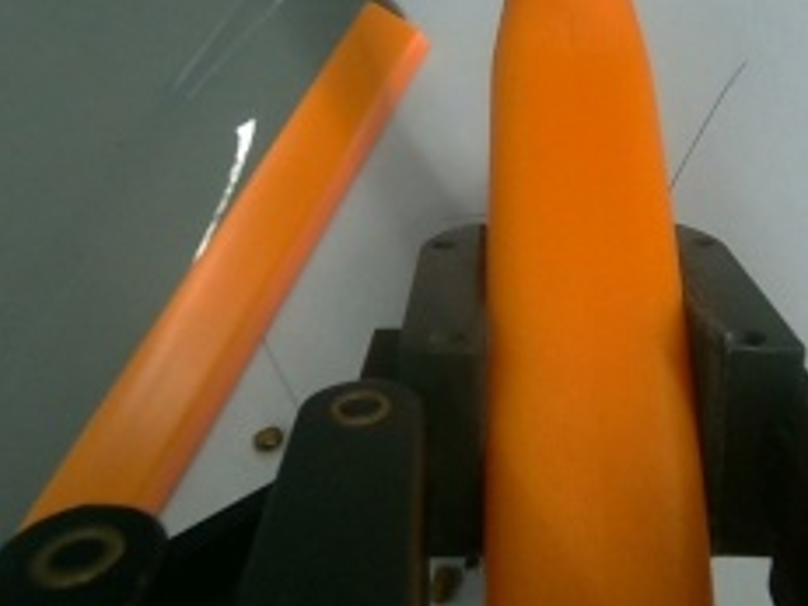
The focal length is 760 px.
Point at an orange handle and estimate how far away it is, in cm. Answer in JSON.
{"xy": [596, 506], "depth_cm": 7.6}
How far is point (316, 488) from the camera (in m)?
0.061
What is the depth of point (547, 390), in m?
0.083
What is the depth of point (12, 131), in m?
0.156
